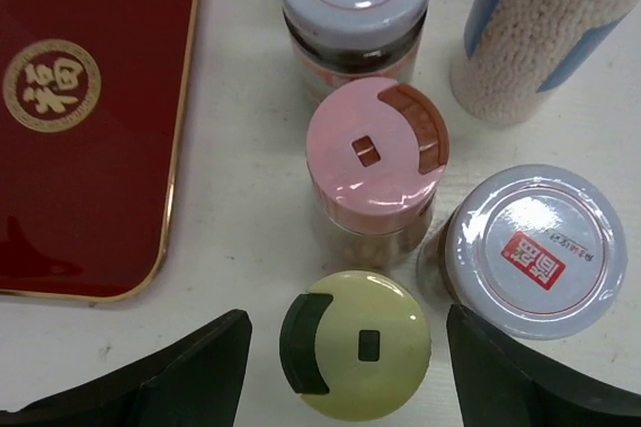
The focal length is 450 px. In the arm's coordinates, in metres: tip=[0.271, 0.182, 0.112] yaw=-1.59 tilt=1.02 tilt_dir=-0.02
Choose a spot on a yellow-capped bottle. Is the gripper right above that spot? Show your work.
Yellow-capped bottle: at (372, 375)
Going straight down, the gripper lands at: (347, 318)
Offset right in the image ≈ 0.007 m
Offset up in the image ≈ -0.018 m
Image right, in the arm's axes = (cos(yaw), sin(yaw)) = (cos(-1.59), sin(-1.59)) = (-0.019, -1.000)
Image up, in the arm's axes = (-sin(yaw), cos(yaw)) = (1.000, -0.019)
Move = offset right × image right + offset up × image up = 0.007 × (-0.019, -1.000) + (-0.018) × (1.000, -0.019) = (-0.018, -0.007) m
Target = tip + move = (0.271, 0.182) + (-0.018, -0.007) = (0.253, 0.175) m
Length of the move = √((-0.018)² + (-0.007)²) = 0.019 m
Lined up (within 0.02 m)? 0.019 < 0.02, so yes
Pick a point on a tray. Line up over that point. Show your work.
Tray: at (101, 178)
Going straight down, the gripper lands at: (347, 318)
Offset right in the image ≈ -0.141 m
Offset up in the image ≈ 0.081 m
Image right, in the arm's axes = (cos(yaw), sin(yaw)) = (cos(-1.59), sin(-1.59)) = (-0.019, -1.000)
Image up, in the arm's axes = (-sin(yaw), cos(yaw)) = (1.000, -0.019)
Move = offset right × image right + offset up × image up = -0.141 × (-0.019, -1.000) + 0.081 × (1.000, -0.019) = (0.084, 0.139) m
Target = tip + move = (0.271, 0.182) + (0.084, 0.139) = (0.355, 0.321) m
Length of the move = √(0.084² + 0.139²) = 0.162 m
Already lined up (within 0.02 m)? 0.162 ≥ 0.02, so no
